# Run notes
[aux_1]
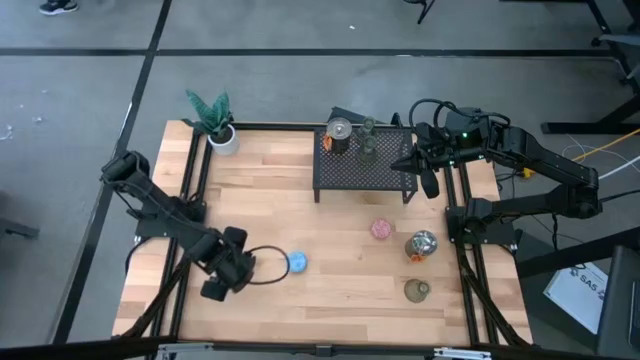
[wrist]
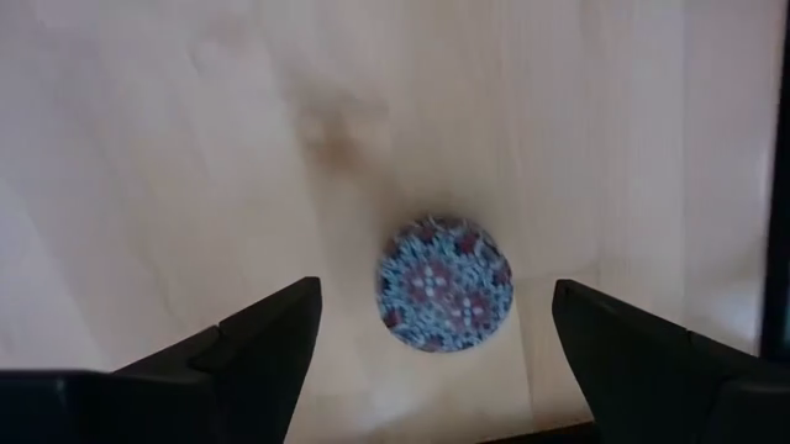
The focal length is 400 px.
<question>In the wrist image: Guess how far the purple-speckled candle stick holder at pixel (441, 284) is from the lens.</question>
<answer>171 millimetres.</answer>
